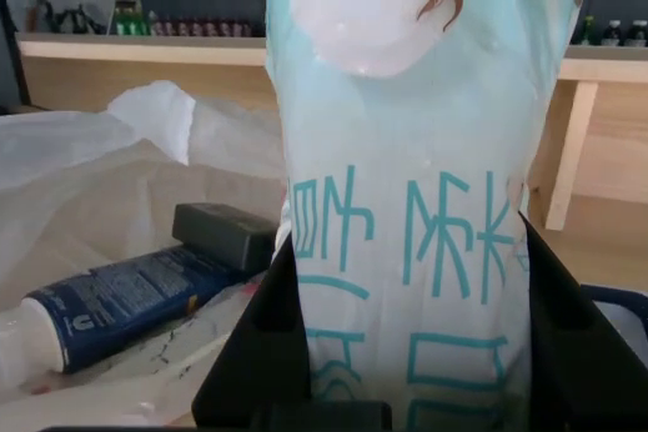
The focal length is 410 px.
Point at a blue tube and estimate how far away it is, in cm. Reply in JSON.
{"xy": [115, 301], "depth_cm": 28.5}
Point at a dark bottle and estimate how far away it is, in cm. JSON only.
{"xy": [612, 35], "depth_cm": 154.2}
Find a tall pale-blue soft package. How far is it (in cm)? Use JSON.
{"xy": [415, 79], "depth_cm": 7.4}
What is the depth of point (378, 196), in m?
0.076
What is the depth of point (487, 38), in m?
0.075
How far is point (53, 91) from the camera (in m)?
0.651
